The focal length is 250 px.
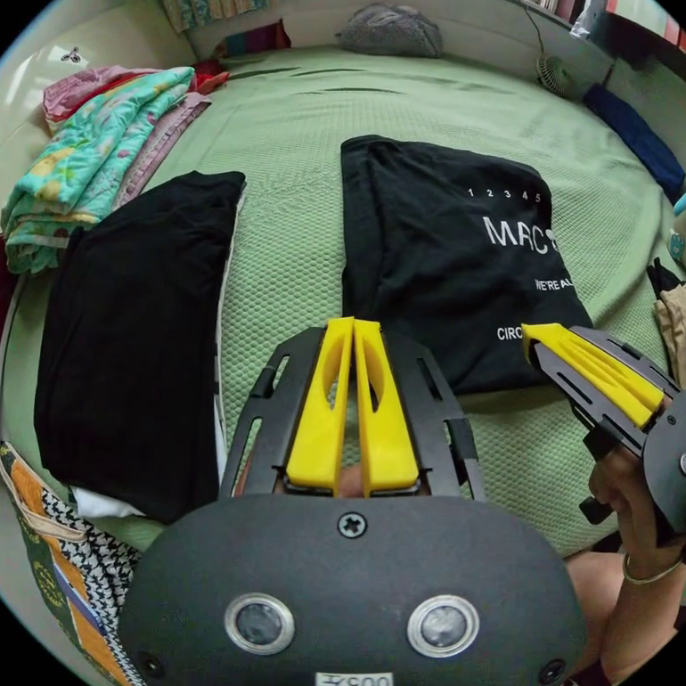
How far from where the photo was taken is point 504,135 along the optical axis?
395 millimetres

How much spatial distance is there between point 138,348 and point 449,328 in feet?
1.141

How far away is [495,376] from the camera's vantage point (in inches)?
9.68

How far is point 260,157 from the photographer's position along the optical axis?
0.393 metres

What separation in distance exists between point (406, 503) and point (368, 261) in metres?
0.262

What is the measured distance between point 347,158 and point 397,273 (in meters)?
0.243

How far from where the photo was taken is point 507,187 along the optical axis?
0.293 metres

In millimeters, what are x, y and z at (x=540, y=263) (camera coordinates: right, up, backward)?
(285, 115, -281)

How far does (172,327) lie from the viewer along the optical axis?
0.749 ft

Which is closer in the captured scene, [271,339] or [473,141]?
[271,339]

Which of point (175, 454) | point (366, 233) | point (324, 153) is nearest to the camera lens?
point (175, 454)

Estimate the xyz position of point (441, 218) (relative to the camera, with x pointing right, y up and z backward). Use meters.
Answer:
(0.130, 0.166, -0.292)

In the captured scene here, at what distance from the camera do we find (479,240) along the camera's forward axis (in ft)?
0.919

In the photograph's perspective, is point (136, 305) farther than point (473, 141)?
No

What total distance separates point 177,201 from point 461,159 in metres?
0.438

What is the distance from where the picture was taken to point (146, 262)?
0.787 feet

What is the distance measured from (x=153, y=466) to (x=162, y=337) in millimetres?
142

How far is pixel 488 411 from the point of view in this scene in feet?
0.817

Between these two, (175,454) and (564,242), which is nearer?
(175,454)

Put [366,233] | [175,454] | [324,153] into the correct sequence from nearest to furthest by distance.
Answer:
[175,454] < [366,233] < [324,153]

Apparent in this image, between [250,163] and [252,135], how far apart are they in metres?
0.134

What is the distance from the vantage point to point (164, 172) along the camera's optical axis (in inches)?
17.02

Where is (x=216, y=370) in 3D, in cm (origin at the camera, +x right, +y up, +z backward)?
(-14.2, -3.1, -26.2)
